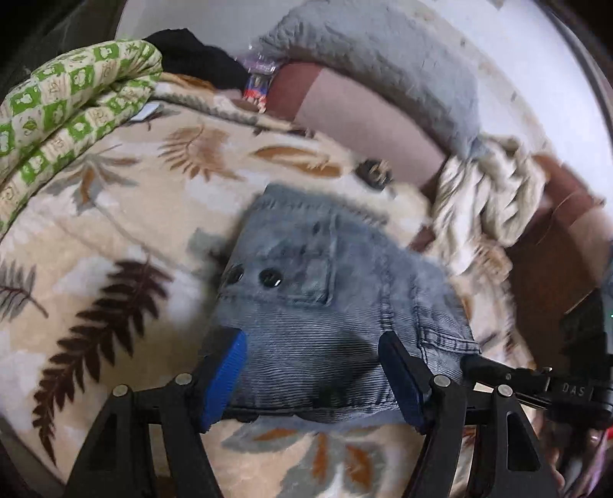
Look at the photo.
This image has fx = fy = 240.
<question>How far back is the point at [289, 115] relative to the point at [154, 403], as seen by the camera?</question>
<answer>It's 44.1 cm farther away.</answer>
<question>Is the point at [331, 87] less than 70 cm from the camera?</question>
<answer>Yes.</answer>
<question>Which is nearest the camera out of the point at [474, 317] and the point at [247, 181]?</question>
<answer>Going with the point at [247, 181].</answer>
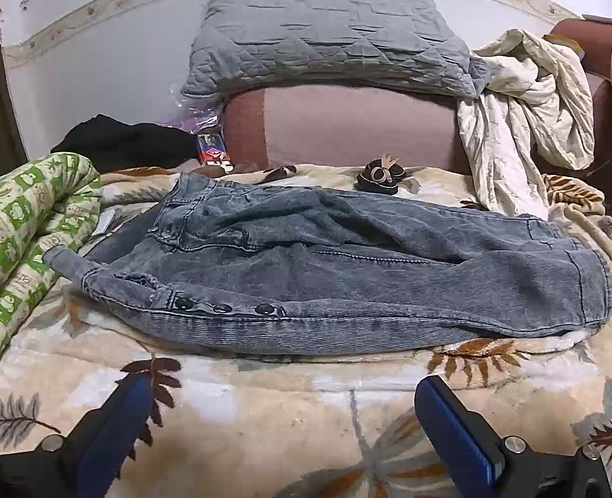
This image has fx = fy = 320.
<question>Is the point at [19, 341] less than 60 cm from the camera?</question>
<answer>Yes.</answer>
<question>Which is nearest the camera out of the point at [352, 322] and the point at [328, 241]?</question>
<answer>Going with the point at [352, 322].</answer>
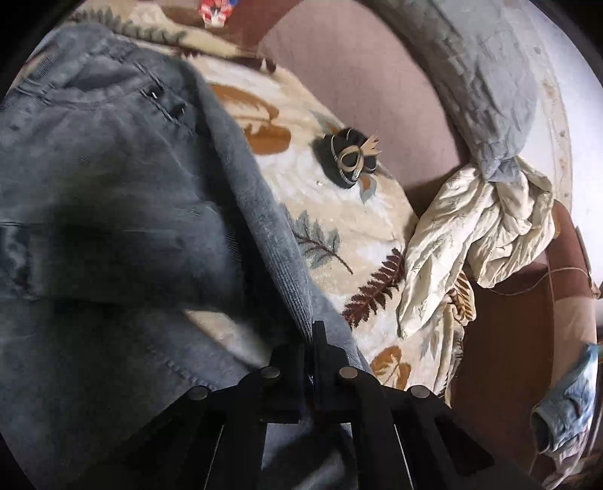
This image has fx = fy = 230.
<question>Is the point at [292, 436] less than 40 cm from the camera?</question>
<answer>Yes.</answer>
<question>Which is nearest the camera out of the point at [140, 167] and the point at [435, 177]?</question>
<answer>Going with the point at [140, 167].</answer>
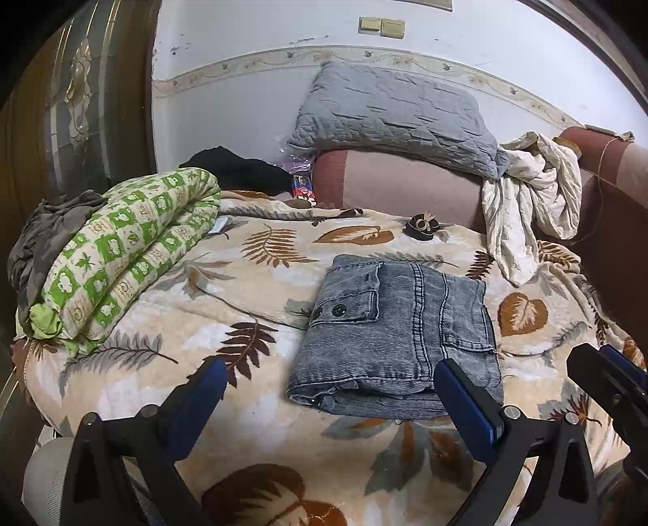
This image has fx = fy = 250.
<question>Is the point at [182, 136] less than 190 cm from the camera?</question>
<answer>Yes.</answer>
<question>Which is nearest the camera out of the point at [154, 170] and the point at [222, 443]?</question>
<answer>Going with the point at [222, 443].</answer>
